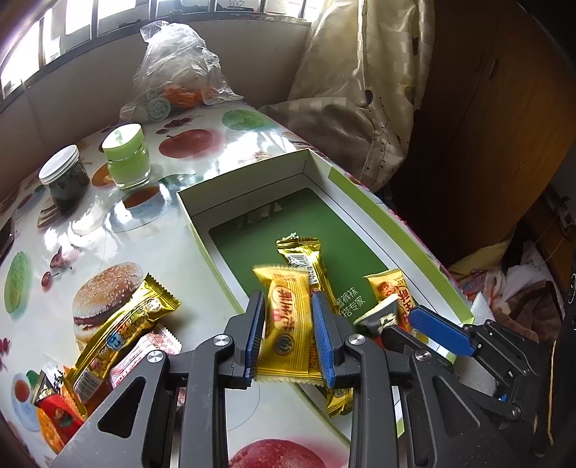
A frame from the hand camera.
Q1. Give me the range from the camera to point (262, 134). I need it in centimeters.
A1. 30.2 centimeters

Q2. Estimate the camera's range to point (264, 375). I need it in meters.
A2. 0.096 meters

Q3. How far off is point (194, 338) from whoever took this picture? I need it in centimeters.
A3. 13.8 centimeters

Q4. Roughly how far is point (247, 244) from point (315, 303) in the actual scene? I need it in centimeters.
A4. 9.6 centimeters

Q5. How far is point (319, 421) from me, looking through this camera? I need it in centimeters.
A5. 11.5 centimeters

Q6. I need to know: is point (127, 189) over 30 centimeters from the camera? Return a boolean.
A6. False

